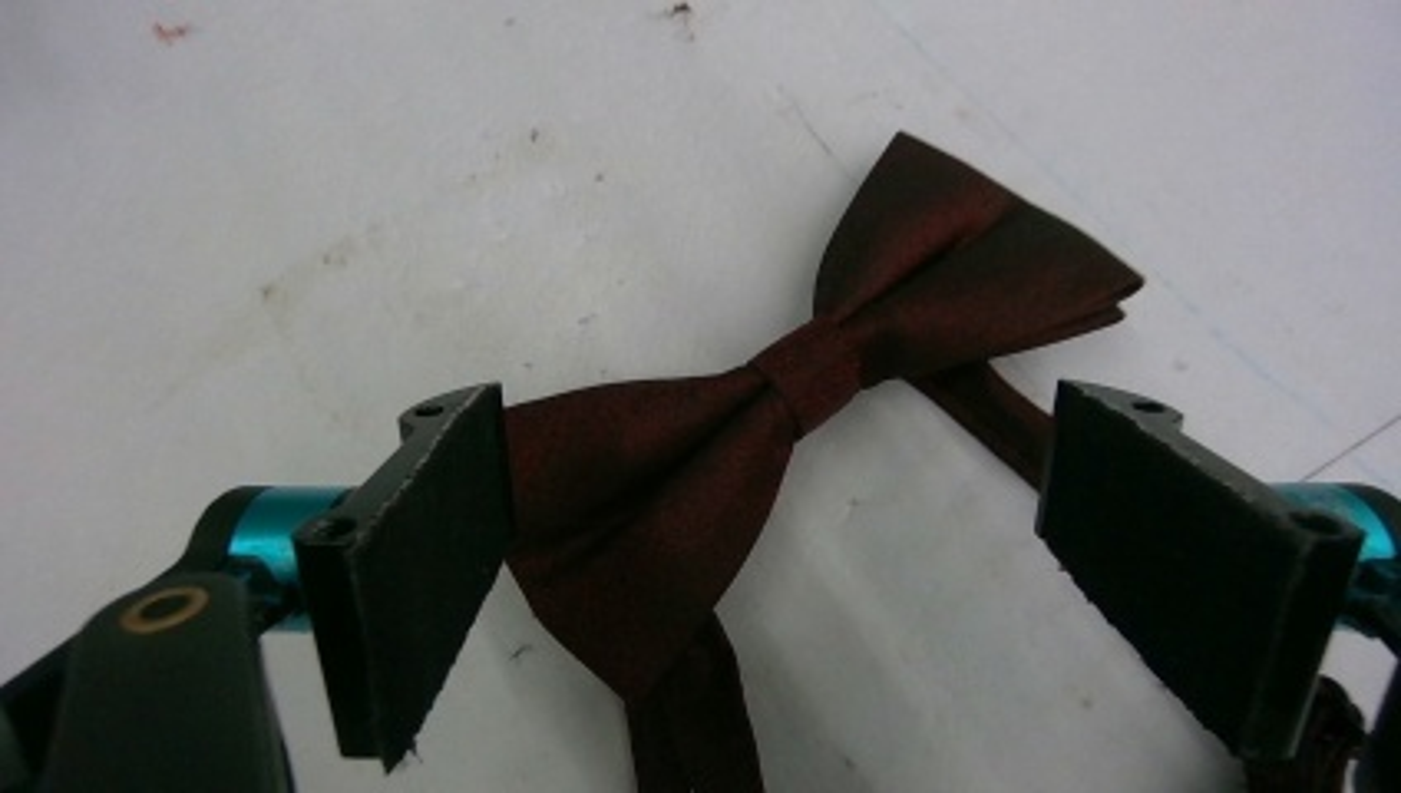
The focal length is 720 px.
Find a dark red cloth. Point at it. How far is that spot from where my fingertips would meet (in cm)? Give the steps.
Where the fingertips would meet: pixel (756, 450), depth ~ 11.2 cm
Dark red cloth: pixel (959, 279), depth ~ 11.4 cm
Ahead = object depth - fingertip depth = 11.4 - 11.2 = 0.2 cm
Right of the fingertips ~ 3.3 cm
Down from the fingertips ~ -2.7 cm
Total distance = sqrt(ahead**2 + right**2 + down**2) = sqrt(0.2**2 + 3.3**2 + (-2.7)**2) = 4.3 cm
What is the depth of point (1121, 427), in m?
0.08
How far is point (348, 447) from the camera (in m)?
0.15
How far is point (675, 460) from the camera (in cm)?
10.5
